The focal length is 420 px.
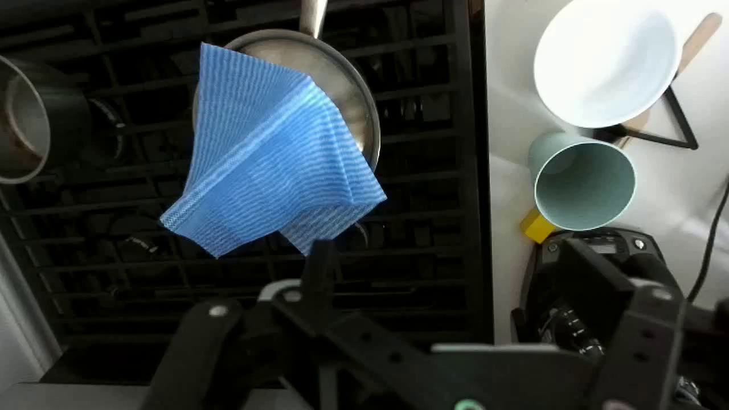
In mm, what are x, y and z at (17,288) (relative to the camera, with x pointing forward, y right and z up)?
(721, -603, -140)

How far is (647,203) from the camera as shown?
51.0 centimetres

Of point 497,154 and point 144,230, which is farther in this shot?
point 144,230

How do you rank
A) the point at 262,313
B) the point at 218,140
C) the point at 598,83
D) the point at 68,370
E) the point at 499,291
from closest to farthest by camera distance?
1. the point at 262,313
2. the point at 218,140
3. the point at 598,83
4. the point at 499,291
5. the point at 68,370

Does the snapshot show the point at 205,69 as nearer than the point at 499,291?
Yes

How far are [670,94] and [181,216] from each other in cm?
50.7

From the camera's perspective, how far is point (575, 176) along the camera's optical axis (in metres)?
0.491

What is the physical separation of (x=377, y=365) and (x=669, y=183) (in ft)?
1.803

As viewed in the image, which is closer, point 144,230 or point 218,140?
point 218,140

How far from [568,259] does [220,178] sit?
25.7cm

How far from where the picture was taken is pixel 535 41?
1.513 feet

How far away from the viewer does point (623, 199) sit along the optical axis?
1.322 feet

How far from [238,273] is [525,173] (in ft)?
1.417

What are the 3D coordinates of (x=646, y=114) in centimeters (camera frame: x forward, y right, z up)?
(46.7, 31.2, 10.4)

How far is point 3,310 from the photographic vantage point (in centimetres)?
71.2

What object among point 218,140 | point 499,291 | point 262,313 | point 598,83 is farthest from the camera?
point 499,291

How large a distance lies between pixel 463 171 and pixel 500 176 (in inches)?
2.23

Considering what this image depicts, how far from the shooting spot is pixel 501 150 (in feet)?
1.688

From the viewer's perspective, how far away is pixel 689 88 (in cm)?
45.2

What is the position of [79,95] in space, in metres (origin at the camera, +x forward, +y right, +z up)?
(0.537, -0.370, 0.143)

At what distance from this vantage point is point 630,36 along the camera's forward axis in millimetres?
435

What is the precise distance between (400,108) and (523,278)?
0.951 feet

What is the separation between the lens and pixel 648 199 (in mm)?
507
